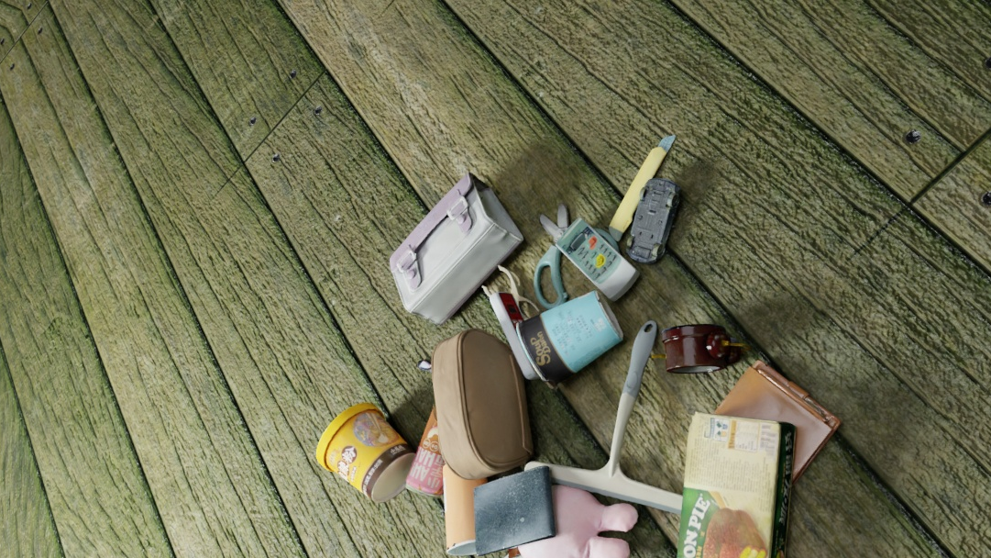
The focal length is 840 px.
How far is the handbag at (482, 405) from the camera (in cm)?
117.1
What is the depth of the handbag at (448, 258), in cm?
129.3
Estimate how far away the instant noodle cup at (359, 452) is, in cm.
126.3
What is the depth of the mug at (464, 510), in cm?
118.4
